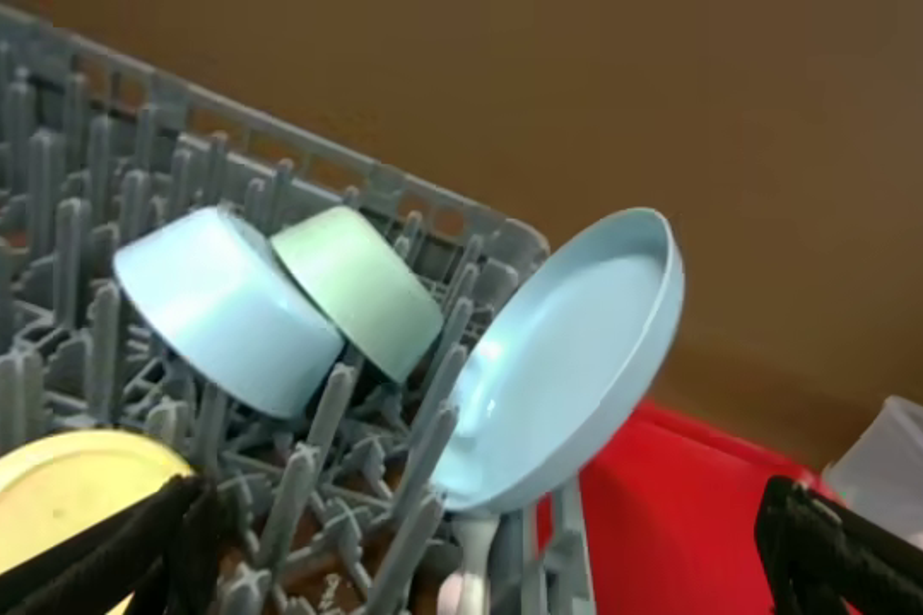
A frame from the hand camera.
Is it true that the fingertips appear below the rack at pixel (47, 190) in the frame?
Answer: Yes
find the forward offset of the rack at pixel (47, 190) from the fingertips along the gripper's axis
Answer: Around 24.9 centimetres
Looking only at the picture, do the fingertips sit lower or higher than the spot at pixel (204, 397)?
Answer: Lower
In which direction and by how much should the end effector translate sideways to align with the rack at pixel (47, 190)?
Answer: Left by 26.2 centimetres
